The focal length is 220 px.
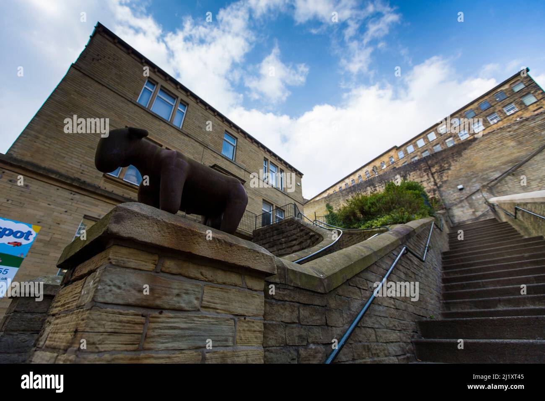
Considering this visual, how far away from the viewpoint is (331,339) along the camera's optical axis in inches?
85.7

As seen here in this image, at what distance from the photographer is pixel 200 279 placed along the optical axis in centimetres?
132

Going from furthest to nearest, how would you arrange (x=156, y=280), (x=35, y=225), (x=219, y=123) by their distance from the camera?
1. (x=219, y=123)
2. (x=35, y=225)
3. (x=156, y=280)

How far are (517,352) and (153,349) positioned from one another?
12.2ft

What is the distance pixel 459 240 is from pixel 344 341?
9.48m

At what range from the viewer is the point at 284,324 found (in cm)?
182

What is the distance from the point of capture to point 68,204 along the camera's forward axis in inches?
253

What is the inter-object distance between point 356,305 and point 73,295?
2.69 m

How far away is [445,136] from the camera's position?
92.2 feet

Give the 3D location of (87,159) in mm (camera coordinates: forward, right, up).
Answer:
(7301, -6099, 1347)

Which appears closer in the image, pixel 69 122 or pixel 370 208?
pixel 69 122

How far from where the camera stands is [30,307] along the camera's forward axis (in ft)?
7.04

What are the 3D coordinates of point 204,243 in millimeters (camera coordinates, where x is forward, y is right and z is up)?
(1326, -405, -260)

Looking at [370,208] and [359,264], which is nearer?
[359,264]

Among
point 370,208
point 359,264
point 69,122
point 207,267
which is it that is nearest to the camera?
point 207,267

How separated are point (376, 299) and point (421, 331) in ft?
4.71

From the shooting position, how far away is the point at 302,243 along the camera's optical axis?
8.49 meters

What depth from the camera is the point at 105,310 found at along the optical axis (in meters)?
0.96

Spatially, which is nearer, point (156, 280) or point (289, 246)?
point (156, 280)

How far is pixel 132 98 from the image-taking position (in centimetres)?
936

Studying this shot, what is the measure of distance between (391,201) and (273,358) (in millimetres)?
10279

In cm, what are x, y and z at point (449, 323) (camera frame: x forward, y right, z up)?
(338, 271, -187)

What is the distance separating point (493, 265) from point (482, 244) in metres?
2.62
